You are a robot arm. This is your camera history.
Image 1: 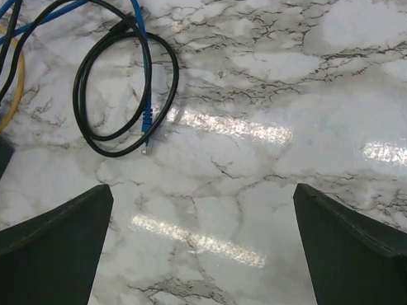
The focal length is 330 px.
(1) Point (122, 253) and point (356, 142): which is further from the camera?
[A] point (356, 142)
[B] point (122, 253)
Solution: [B] point (122, 253)
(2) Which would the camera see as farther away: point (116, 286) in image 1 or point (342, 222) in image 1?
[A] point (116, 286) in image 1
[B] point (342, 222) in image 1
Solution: [A] point (116, 286) in image 1
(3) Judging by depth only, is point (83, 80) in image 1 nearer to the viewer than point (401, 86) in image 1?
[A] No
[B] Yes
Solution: [A] No
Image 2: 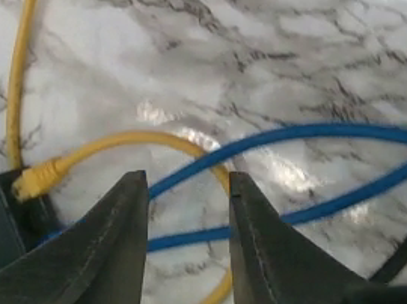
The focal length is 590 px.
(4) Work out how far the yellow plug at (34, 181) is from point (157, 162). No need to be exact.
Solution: 0.06m
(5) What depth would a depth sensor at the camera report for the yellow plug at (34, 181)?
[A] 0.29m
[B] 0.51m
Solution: [A] 0.29m
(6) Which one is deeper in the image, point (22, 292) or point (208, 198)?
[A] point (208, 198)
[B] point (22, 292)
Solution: [A] point (208, 198)
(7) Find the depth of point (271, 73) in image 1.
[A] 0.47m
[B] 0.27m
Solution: [B] 0.27m
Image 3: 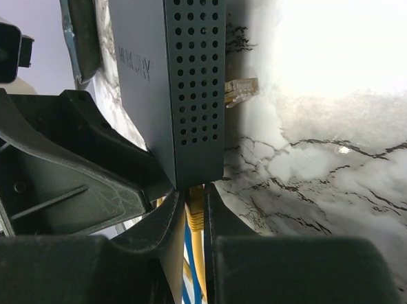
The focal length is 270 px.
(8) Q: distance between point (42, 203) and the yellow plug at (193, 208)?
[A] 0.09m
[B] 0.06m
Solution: [A] 0.09m
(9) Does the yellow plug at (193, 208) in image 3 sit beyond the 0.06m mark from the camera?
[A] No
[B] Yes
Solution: [B] Yes
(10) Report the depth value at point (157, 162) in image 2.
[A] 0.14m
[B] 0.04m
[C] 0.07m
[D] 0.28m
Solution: [D] 0.28m
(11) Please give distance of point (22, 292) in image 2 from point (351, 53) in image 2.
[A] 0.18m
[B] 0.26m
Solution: [A] 0.18m
